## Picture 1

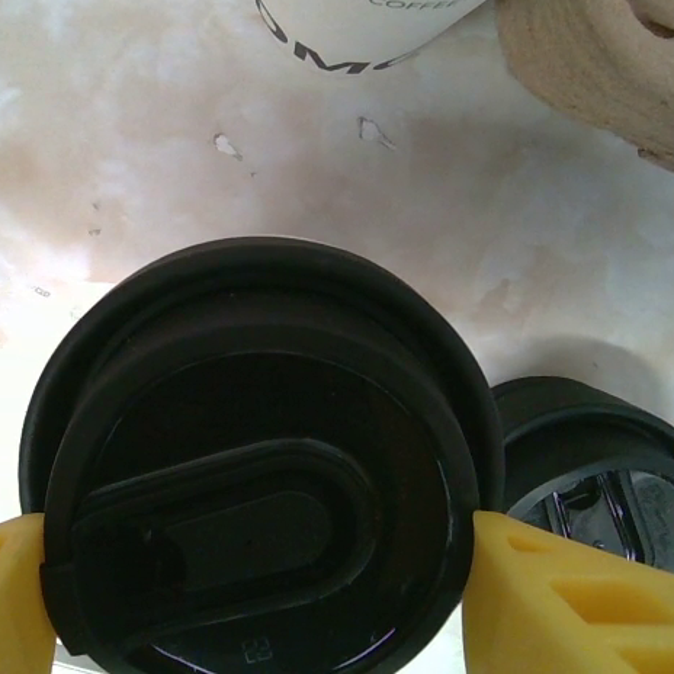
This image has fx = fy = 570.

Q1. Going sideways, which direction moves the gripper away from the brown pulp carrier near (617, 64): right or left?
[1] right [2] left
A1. 2

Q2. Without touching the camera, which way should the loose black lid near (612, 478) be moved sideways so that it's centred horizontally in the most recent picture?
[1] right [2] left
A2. 2

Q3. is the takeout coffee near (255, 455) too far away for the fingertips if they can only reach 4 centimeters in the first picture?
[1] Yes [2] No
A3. 2

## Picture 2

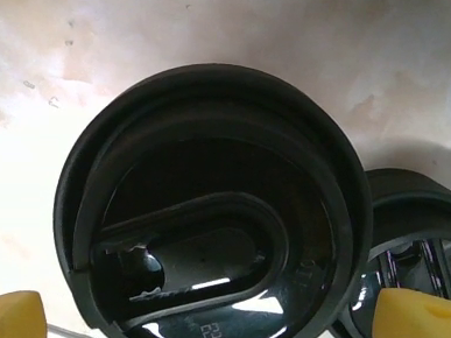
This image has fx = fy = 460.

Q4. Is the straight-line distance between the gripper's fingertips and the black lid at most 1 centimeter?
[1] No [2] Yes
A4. 1

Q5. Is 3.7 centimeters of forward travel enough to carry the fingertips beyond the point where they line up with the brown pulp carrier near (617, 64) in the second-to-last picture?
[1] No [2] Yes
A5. 1

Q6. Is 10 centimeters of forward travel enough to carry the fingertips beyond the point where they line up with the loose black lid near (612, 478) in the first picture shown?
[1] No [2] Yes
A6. 2

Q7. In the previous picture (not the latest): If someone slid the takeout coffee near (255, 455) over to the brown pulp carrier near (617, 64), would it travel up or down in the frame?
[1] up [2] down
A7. 1

